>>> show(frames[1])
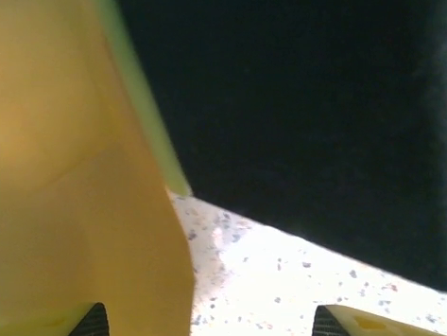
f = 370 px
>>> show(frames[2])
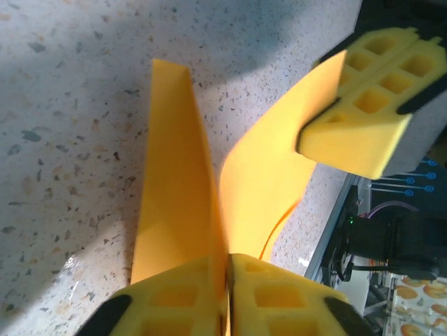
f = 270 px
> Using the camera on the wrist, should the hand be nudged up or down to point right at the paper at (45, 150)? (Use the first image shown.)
Up
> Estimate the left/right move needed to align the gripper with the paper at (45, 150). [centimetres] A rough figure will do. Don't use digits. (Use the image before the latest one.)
Left five centimetres
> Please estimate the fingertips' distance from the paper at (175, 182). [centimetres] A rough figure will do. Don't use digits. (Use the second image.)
Five centimetres
